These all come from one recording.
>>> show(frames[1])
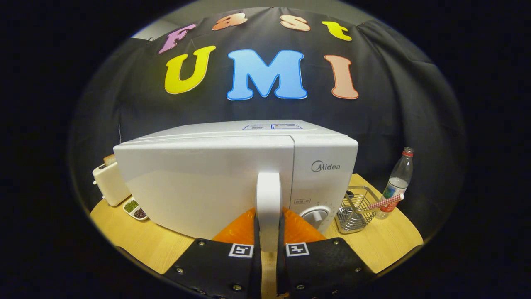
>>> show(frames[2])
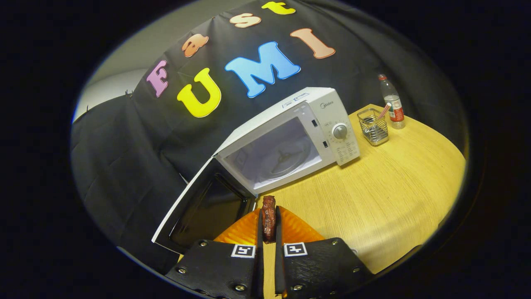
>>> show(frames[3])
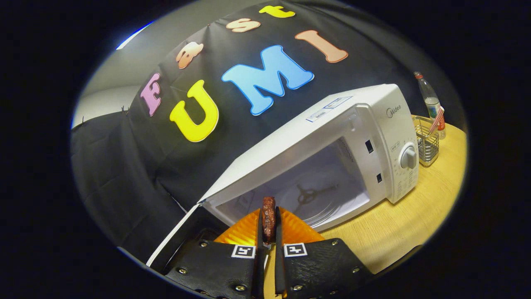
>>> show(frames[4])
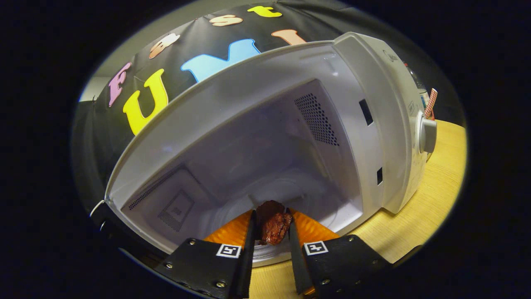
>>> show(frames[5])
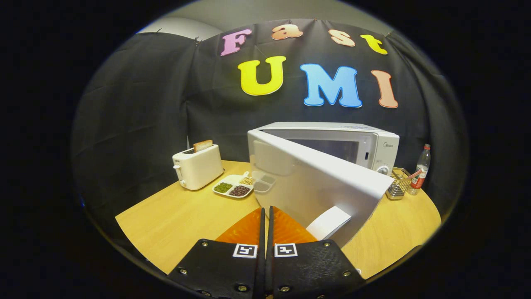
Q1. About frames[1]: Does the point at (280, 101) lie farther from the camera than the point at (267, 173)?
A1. Yes.

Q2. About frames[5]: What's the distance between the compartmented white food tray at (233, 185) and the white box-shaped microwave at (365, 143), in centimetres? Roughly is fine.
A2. Just about 45 cm.

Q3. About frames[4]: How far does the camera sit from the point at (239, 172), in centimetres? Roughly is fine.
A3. Depth: 31 cm.

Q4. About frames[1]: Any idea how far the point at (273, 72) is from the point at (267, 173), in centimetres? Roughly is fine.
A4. roughly 55 cm

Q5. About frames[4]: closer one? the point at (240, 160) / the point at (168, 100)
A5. It looks like the point at (240, 160) is nearer.

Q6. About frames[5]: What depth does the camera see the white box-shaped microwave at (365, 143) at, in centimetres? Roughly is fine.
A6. About 26 cm from the camera.

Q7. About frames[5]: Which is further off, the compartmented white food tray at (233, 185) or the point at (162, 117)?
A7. My answer is the point at (162, 117).

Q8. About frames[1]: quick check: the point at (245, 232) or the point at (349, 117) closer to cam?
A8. Going with the point at (245, 232).

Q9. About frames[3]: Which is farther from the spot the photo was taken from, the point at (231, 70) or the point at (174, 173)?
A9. The more distant is the point at (174, 173).

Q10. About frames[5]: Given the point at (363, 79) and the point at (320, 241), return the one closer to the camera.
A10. The point at (320, 241).

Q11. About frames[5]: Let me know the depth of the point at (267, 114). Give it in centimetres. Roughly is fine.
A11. 74 cm or so.

